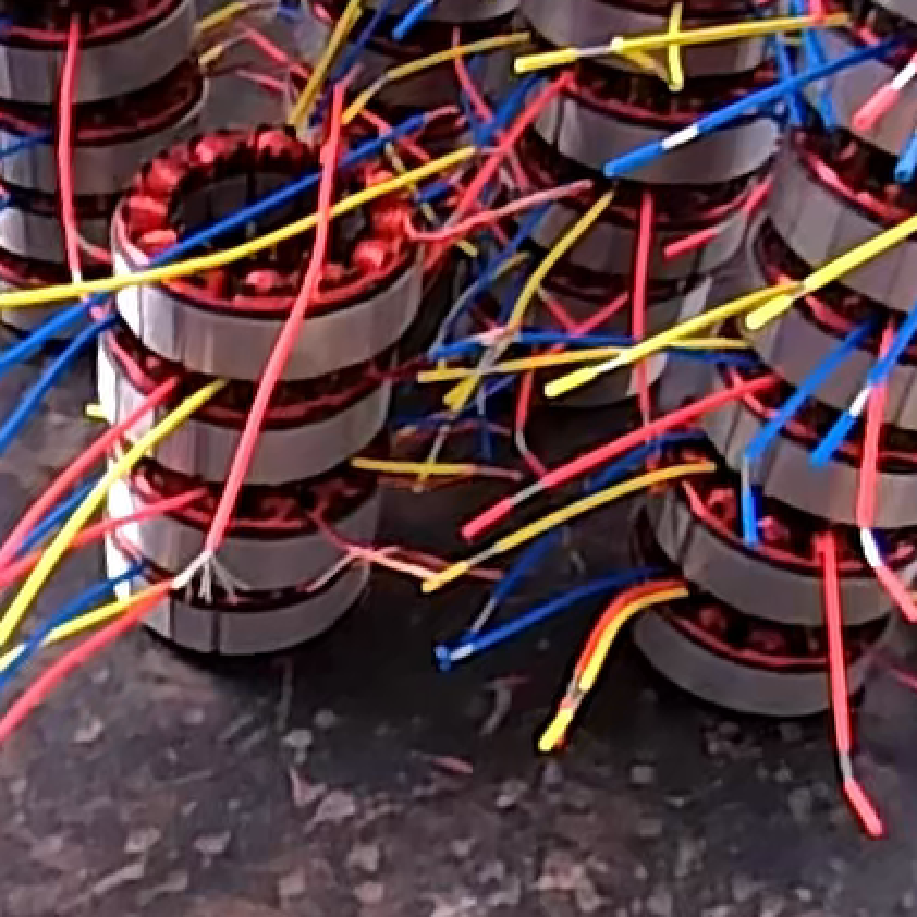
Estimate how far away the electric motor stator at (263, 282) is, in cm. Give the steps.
Edge pixels: (110, 247), (419, 247)
True size ≈ 8.8 cm
Size in pixels = 419 − 110 = 309 px
Focal length ≈ 1480 px
Distance from the camera = focal length × true size ÷ size in pixels = 1480 × 8.8 ÷ 309 = 42.1 cm
